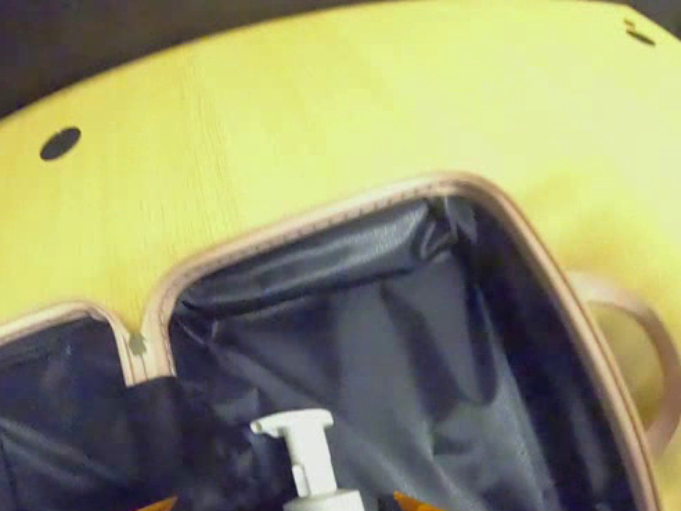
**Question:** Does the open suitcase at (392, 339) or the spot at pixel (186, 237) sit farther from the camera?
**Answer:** spot at pixel (186, 237)

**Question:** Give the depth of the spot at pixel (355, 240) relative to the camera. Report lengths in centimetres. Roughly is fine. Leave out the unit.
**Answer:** 26

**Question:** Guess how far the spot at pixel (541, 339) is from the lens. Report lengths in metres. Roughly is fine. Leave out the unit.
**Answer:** 0.22

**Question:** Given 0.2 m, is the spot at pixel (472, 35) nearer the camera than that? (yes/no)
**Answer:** No

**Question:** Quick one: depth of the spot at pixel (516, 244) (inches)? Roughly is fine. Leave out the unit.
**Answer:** 9

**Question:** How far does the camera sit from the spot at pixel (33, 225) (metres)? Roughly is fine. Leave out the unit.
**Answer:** 0.36

